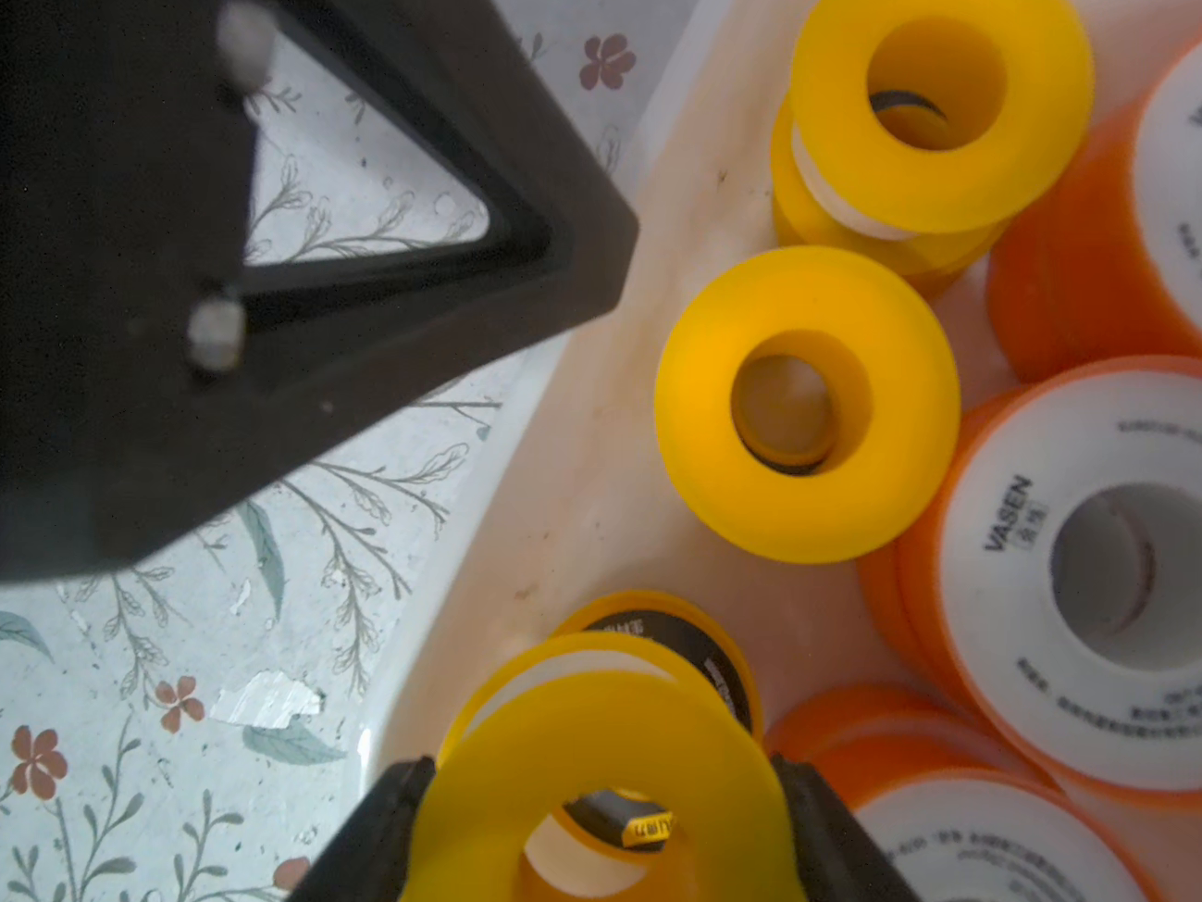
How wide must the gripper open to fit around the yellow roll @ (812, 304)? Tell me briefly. The physical width of the yellow roll @ (812, 304) comes out to 5.7 centimeters.
